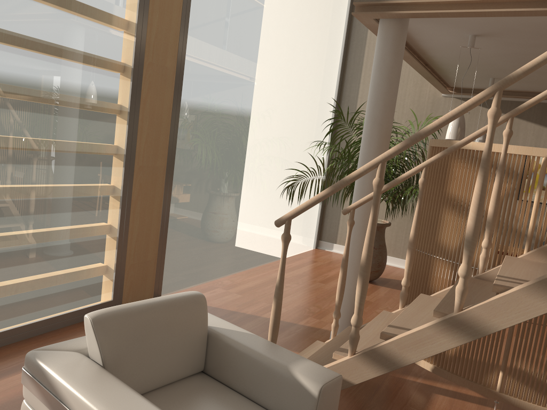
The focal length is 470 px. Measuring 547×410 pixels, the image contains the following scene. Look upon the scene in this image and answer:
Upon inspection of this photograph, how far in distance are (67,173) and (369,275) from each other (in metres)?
2.14

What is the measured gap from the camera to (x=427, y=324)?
6.68ft

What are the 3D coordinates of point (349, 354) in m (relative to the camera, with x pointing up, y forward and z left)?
(-0.70, 2.21, -0.35)

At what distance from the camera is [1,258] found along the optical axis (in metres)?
2.87

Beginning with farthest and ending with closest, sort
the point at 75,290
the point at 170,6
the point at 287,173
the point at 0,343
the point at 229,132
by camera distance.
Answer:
the point at 287,173 → the point at 229,132 → the point at 170,6 → the point at 75,290 → the point at 0,343

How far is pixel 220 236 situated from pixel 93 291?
5.30ft

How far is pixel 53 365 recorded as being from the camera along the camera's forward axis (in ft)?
5.61

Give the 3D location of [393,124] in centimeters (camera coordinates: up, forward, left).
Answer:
(112, 657, -167)

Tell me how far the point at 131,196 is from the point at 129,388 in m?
2.28

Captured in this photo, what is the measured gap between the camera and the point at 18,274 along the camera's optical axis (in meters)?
2.98

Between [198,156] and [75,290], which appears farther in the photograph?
[198,156]

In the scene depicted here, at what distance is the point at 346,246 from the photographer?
3.17 m

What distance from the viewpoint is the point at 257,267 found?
18.5ft

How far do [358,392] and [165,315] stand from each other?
5.09 feet

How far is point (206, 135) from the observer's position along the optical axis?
14.5ft

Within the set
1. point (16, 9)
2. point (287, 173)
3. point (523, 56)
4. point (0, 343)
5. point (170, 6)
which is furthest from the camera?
point (287, 173)

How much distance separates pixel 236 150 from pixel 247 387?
3.16 meters

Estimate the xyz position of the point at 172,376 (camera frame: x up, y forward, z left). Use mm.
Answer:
(-736, 2029, 431)

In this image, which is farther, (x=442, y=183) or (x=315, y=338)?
(x=315, y=338)

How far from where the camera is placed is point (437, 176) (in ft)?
10.5

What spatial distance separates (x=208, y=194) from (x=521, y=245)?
2.78 meters

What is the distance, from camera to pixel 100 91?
3278 mm

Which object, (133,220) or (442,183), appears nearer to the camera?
(442,183)
